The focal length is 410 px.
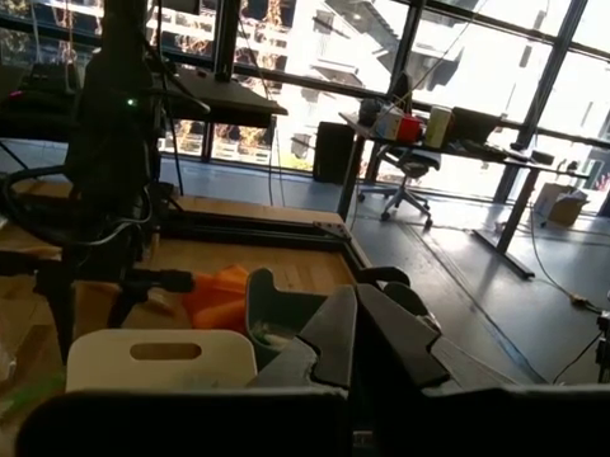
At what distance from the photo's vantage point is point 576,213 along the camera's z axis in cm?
399.1

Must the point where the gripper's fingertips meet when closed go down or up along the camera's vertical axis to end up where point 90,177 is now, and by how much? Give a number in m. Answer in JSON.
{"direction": "up", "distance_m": 0.061}

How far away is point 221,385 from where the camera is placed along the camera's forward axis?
1.167 feet

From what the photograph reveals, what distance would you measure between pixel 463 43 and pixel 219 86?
3.113 metres

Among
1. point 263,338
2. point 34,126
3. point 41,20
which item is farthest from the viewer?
point 41,20

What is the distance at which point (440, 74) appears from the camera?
3.670 metres

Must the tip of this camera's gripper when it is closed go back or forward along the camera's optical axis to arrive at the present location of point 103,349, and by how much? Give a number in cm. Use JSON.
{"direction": "forward", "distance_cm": 22.4}

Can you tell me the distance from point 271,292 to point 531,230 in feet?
13.058

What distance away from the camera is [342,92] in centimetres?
353.7

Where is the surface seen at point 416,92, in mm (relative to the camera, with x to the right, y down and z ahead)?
(1009, -1237, 3689)

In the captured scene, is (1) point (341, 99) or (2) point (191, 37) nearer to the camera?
(2) point (191, 37)

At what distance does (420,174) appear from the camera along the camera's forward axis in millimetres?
3282

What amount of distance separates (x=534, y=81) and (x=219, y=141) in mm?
3020

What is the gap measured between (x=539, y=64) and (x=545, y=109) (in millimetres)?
461

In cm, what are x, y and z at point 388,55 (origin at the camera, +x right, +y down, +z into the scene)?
(71.5, -148.7, 349.7)

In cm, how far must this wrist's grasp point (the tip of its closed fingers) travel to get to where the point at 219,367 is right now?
28.4

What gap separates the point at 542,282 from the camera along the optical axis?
281.1 centimetres

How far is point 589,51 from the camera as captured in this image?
12.461 feet

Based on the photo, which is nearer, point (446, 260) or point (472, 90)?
point (446, 260)

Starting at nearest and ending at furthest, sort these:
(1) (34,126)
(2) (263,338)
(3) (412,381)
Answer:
1. (3) (412,381)
2. (2) (263,338)
3. (1) (34,126)

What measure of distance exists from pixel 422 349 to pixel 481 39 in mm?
4230

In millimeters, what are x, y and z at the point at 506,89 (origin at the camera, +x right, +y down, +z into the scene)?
(1920, -1326, 3834)

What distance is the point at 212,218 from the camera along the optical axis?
0.720 meters

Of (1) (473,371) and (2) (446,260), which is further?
(2) (446,260)

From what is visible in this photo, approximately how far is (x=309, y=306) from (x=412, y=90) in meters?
3.305

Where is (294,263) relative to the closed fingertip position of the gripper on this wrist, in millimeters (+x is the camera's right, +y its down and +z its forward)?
(-31, 38, 558)

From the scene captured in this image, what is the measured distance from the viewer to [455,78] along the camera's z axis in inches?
146.27
